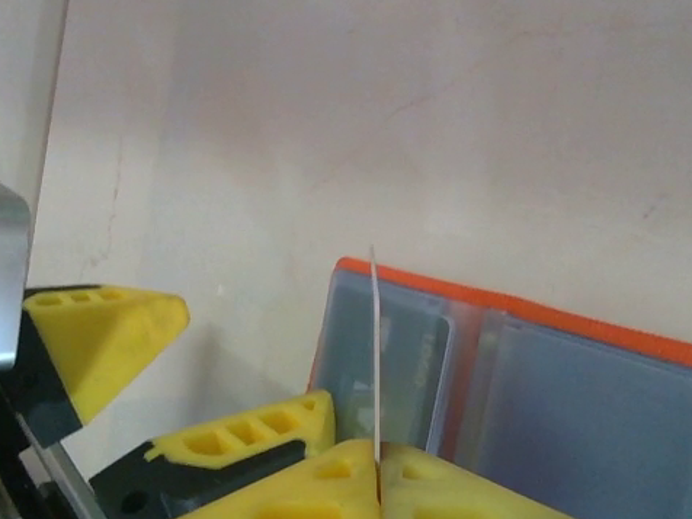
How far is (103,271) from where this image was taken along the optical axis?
0.394 m

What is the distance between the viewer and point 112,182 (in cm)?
39.8

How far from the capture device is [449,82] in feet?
0.586

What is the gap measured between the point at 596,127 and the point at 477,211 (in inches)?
1.57

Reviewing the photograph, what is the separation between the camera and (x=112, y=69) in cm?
42.3

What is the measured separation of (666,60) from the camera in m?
0.129

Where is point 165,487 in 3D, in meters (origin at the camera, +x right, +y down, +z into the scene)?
(-0.041, 0.052, 0.130)

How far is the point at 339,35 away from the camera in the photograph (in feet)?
0.732

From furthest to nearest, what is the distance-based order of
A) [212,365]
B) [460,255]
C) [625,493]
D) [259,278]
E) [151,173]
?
[151,173] > [212,365] > [259,278] > [460,255] > [625,493]

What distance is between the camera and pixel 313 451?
152 millimetres

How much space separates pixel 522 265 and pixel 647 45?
0.201ft

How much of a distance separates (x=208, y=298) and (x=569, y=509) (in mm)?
197

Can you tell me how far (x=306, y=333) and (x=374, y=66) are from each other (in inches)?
4.03

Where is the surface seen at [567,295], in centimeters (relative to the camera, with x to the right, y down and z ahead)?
(5.6, 0.9, 14.2)

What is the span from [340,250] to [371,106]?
53 millimetres

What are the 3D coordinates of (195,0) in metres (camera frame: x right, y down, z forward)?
(-0.085, -0.146, 0.326)

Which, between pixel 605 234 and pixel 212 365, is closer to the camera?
pixel 605 234

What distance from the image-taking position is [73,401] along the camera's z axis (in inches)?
9.07

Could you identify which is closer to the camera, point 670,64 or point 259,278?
point 670,64

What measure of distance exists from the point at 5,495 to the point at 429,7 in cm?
18.8

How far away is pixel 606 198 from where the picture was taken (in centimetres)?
13.7

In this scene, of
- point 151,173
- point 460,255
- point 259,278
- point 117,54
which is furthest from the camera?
point 117,54

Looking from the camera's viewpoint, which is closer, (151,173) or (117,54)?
(151,173)
